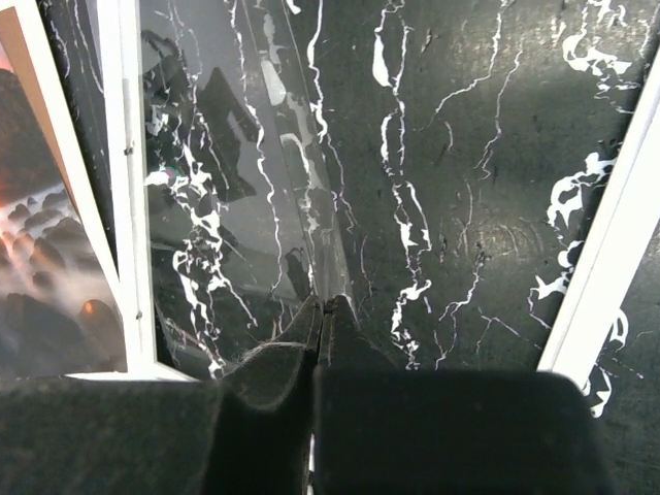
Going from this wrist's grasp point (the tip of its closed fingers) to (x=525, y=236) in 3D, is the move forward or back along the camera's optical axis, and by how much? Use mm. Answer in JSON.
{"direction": "forward", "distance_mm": 97}

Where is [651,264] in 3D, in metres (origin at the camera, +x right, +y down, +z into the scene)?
(0.166, 0.009, 0.222)

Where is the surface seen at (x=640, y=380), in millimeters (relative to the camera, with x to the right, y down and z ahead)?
(176, 75, 242)

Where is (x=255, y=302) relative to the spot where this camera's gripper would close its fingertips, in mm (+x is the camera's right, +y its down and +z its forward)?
(-56, 24, 202)

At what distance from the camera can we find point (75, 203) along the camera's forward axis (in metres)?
0.40

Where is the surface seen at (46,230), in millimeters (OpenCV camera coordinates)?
(-271, -16, 437)

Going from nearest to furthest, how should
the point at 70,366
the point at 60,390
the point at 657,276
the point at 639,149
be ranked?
the point at 60,390, the point at 639,149, the point at 657,276, the point at 70,366

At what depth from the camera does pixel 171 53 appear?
0.31 metres

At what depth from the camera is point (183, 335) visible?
0.40 meters

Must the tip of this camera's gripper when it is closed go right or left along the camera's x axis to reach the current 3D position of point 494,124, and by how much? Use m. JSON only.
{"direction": "right", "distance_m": 0.089}

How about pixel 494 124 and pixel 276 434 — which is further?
pixel 494 124

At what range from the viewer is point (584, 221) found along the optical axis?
23.0 centimetres

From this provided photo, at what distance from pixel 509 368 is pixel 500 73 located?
17.4 centimetres

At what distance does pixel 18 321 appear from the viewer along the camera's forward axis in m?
0.52

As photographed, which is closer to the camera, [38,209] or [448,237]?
[448,237]

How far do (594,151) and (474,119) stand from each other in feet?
0.20

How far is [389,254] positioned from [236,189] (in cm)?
12.0

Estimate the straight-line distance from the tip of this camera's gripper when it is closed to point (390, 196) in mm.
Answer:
140

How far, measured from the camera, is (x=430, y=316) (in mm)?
288

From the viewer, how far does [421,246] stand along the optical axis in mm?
275

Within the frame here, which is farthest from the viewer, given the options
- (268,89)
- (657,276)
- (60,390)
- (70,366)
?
(70,366)

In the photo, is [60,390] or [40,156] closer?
[60,390]

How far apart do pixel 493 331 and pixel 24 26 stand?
0.42 metres

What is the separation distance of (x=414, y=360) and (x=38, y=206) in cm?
37.3

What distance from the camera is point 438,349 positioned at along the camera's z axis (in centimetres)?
29.3

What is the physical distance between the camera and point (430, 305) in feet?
0.94

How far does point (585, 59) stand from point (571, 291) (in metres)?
0.11
